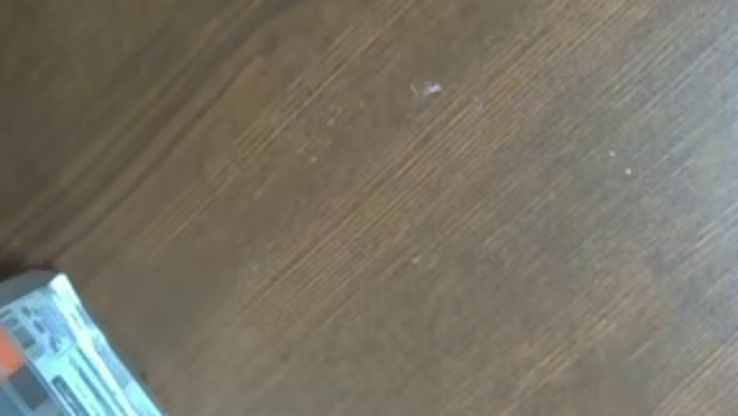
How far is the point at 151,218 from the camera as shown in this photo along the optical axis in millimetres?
369

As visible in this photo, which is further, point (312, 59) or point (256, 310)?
point (256, 310)

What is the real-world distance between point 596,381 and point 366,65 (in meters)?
0.165

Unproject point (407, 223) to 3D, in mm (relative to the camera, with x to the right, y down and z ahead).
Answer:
(16, 6, 357)

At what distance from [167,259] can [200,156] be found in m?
0.049

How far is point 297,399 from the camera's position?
37.6 cm

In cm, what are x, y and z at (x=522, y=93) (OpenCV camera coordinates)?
(6.3, -4.8, 34.1)

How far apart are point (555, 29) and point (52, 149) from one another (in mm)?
226

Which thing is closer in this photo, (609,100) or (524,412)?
(609,100)

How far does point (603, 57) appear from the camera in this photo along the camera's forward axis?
335mm

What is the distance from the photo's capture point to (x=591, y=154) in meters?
0.343

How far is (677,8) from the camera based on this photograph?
1.079 ft

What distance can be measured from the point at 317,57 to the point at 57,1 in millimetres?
119

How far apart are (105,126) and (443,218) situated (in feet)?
0.504

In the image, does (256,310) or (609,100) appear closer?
(609,100)

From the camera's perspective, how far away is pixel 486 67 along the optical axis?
34.1 cm

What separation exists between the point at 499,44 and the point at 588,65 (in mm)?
37

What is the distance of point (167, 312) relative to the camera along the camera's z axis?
1.232 ft

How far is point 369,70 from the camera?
346 mm

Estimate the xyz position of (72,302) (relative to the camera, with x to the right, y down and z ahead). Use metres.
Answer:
(-0.130, 0.041, 0.365)

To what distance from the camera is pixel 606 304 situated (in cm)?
35.4
